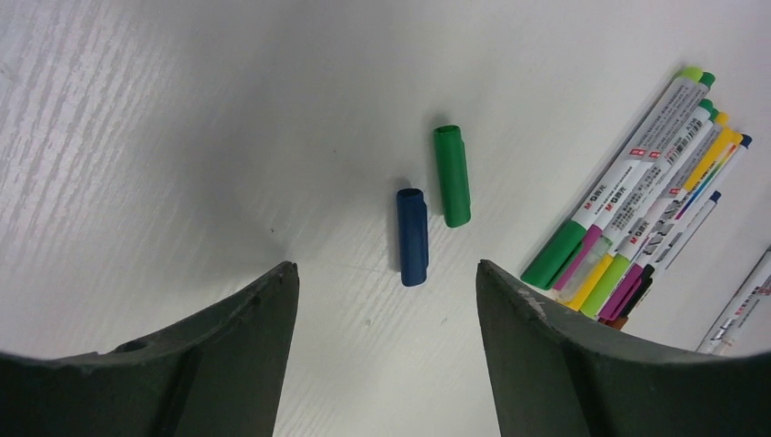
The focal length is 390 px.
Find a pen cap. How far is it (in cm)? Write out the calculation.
Pixel: (448, 141)
Edges: (446, 125), (460, 225)
Span in pixels = sqrt((460 - 446)^2 + (225 - 125)^2) = 101 px
True span ≈ 4.2 cm
Distance from the camera = focal length * true span / span in pixels = 390 * 4.2 / 101 = 16.2 cm
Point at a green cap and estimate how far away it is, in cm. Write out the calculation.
Pixel: (545, 270)
Edges: (544, 247), (568, 266)
Span in pixels = sqrt((568 - 544)^2 + (266 - 247)^2) = 31 px
True span ≈ 1.7 cm
Distance from the camera = focal length * true span / span in pixels = 390 * 1.7 / 31 = 21.4 cm
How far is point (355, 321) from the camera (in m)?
0.175
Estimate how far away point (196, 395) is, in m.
0.070
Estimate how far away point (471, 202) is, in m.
0.177
